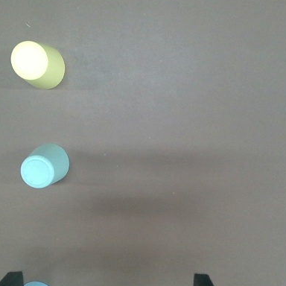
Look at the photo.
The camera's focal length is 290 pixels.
What's the end-effector-frame vertical offset between the gripper's line and the pale green cup @ x=43, y=166, in millimetres?
=> Up by 38 millimetres
How much do I need to move up or down, in my own frame, to center the gripper on the yellow cup @ x=37, y=65, in millimetres?
=> Up by 195 millimetres
Estimate the distance between the camera and the yellow cup @ x=37, y=65. I need it in millimetres.
=> 436 millimetres
how far left-right is the pale green cup @ x=43, y=166 relative to the hand
I need it in millimetres.
=> Left by 129 millimetres
can u tell if the yellow cup @ x=37, y=65 is left or right of gripper
=> Left
